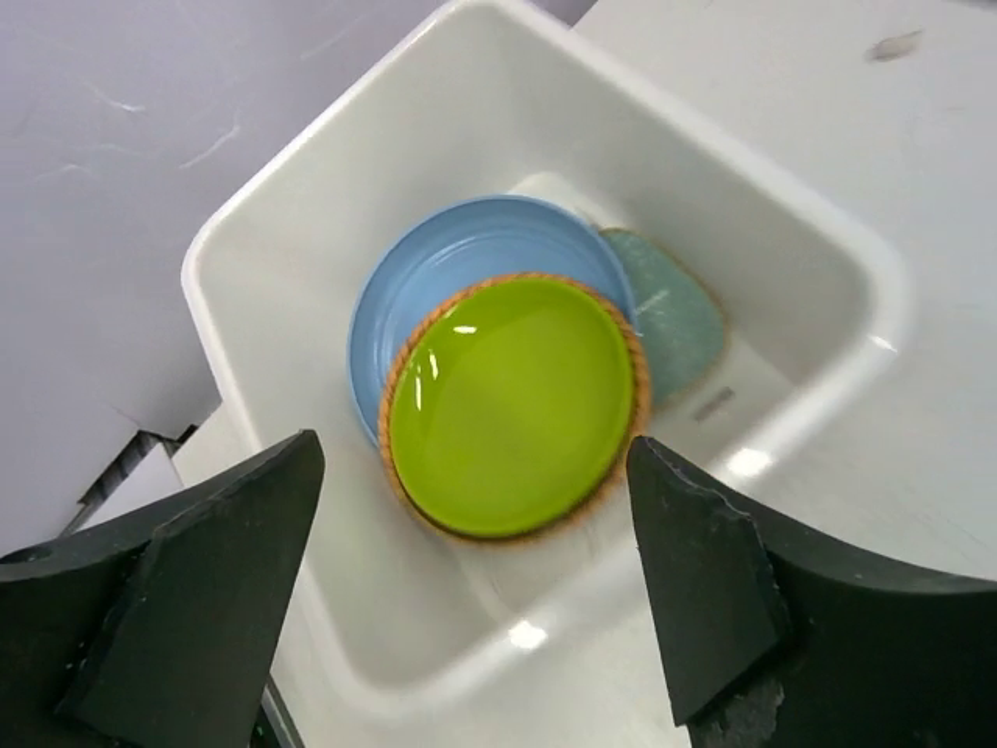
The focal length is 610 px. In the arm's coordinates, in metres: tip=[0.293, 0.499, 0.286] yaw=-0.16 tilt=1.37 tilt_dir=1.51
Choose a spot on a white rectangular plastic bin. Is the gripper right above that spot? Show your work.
White rectangular plastic bin: at (335, 172)
Going straight down, the gripper lands at: (669, 588)
Offset right in the image ~ -0.166 m
Offset up in the image ~ 0.260 m
Image right, in the arm's axes = (cos(yaw), sin(yaw)) = (cos(-0.16), sin(-0.16)) = (0.987, -0.159)
Image up, in the arm's axes = (-sin(yaw), cos(yaw)) = (0.159, 0.987)
Move = offset right * image right + offset up * image up = -0.166 * (0.987, -0.159) + 0.260 * (0.159, 0.987) = (-0.123, 0.283) m
New position = tip + move = (0.293, 0.499) + (-0.123, 0.283) = (0.170, 0.782) m
Distance to move = sqrt((-0.123)**2 + 0.283**2) = 0.309 m
Lined up (within 0.02 m)? 0.309 >= 0.02, so no
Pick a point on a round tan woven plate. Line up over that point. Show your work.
Round tan woven plate: at (642, 384)
Going straight down, the gripper lands at: (669, 588)
Offset right in the image ~ 0.011 m (measured in the arm's xy plane; from this camera angle, the point appears left of the landing spot)
Offset up in the image ~ 0.096 m
Image right, in the arm's axes = (cos(yaw), sin(yaw)) = (cos(-0.16), sin(-0.16)) = (0.987, -0.159)
Image up, in the arm's axes = (-sin(yaw), cos(yaw)) = (0.159, 0.987)
Move = offset right * image right + offset up * image up = 0.011 * (0.987, -0.159) + 0.096 * (0.159, 0.987) = (0.026, 0.093) m
New position = tip + move = (0.293, 0.499) + (0.026, 0.093) = (0.319, 0.592) m
Distance to move = sqrt(0.026**2 + 0.093**2) = 0.097 m
Lined up to begin with (within 0.02 m)? 0.097 >= 0.02, so no
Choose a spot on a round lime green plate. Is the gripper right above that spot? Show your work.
Round lime green plate: at (514, 402)
Going straight down, the gripper lands at: (669, 588)
Offset right in the image ~ -0.062 m
Offset up in the image ~ 0.096 m
Image right, in the arm's axes = (cos(yaw), sin(yaw)) = (cos(-0.16), sin(-0.16)) = (0.987, -0.159)
Image up, in the arm's axes = (-sin(yaw), cos(yaw)) = (0.159, 0.987)
Move = offset right * image right + offset up * image up = -0.062 * (0.987, -0.159) + 0.096 * (0.159, 0.987) = (-0.046, 0.105) m
New position = tip + move = (0.293, 0.499) + (-0.046, 0.105) = (0.247, 0.604) m
Distance to move = sqrt((-0.046)**2 + 0.105**2) = 0.115 m
Lined up (within 0.02 m)? 0.115 >= 0.02, so no
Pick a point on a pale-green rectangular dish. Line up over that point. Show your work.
Pale-green rectangular dish: at (678, 312)
Going straight down, the gripper lands at: (669, 588)
Offset right in the image ~ 0.033 m
Offset up in the image ~ 0.152 m
Image right, in the arm's axes = (cos(yaw), sin(yaw)) = (cos(-0.16), sin(-0.16)) = (0.987, -0.159)
Image up, in the arm's axes = (-sin(yaw), cos(yaw)) = (0.159, 0.987)
Move = offset right * image right + offset up * image up = 0.033 * (0.987, -0.159) + 0.152 * (0.159, 0.987) = (0.057, 0.145) m
New position = tip + move = (0.293, 0.499) + (0.057, 0.145) = (0.350, 0.644) m
Distance to move = sqrt(0.057**2 + 0.145**2) = 0.156 m
Lined up to begin with (within 0.02 m)? 0.156 >= 0.02, so no
